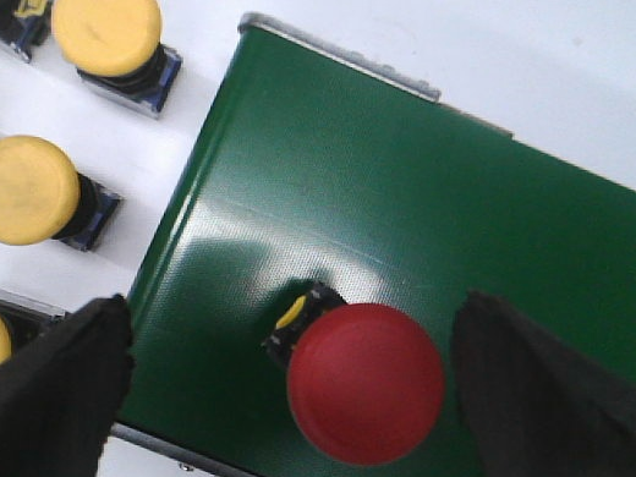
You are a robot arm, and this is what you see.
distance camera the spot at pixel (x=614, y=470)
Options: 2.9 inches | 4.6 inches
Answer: 2.9 inches
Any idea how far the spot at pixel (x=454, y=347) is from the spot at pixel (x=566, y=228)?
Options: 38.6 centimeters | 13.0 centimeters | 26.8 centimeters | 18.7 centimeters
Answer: 13.0 centimeters
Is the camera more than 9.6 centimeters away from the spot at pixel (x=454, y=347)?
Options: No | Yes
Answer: Yes
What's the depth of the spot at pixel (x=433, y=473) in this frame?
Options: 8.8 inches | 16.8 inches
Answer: 8.8 inches
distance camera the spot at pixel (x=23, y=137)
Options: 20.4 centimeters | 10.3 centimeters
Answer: 20.4 centimeters
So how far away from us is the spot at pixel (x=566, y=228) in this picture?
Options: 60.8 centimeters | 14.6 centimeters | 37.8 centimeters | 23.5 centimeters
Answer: 23.5 centimeters
